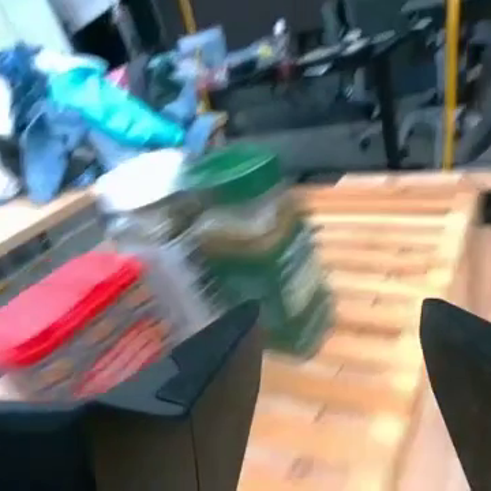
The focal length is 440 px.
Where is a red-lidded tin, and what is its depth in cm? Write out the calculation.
Pixel: (75, 334)
Endpoints: (10, 377), (147, 287)
Apparent size = √((147 − 10)² + (377 − 287)²) = 164 px
Actual size ≈ 6.7 cm
Depth = focal length × actual size ÷ apparent size = 440 × 6.7 ÷ 164 = 18.0 cm
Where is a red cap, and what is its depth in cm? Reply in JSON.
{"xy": [14, 338], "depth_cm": 17.4}
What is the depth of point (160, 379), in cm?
6.8
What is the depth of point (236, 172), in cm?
20.4
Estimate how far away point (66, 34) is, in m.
3.352
